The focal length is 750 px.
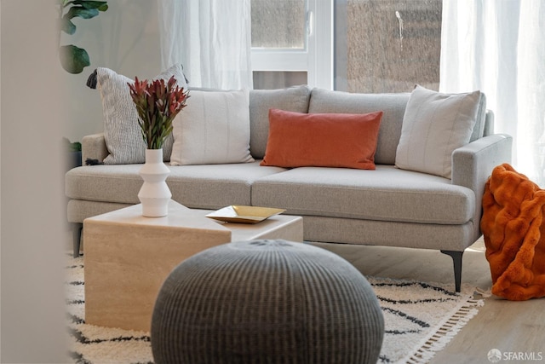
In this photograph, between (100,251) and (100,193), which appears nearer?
(100,251)

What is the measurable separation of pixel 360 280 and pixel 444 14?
2.82 meters

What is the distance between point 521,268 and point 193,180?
1.57m

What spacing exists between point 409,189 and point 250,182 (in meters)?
0.78

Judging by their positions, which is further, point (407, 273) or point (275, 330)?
point (407, 273)

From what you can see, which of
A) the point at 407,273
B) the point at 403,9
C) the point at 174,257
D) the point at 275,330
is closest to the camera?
the point at 275,330

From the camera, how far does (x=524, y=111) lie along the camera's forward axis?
4105mm

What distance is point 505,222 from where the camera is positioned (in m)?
3.24

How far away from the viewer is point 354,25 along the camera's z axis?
15.5 feet

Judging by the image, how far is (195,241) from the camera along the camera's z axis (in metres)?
2.54

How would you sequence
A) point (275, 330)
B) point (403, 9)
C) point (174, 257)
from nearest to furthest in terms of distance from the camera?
point (275, 330) < point (174, 257) < point (403, 9)

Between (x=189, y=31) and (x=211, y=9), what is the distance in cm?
21

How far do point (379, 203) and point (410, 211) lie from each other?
14cm

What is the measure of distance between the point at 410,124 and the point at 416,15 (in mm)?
1071

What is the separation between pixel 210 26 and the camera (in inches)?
194

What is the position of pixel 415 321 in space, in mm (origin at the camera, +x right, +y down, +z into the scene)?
(536, 525, 2830)

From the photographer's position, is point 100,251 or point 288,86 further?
point 288,86

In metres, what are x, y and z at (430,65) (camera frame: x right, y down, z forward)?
(0.95, -0.70, 4.52)

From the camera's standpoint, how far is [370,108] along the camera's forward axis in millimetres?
4008

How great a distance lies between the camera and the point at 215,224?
2607 millimetres

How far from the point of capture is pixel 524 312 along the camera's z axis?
2.95 metres

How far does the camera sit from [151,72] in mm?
5281

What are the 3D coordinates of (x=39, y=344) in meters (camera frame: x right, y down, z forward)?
(-0.15, 0.11, 0.49)
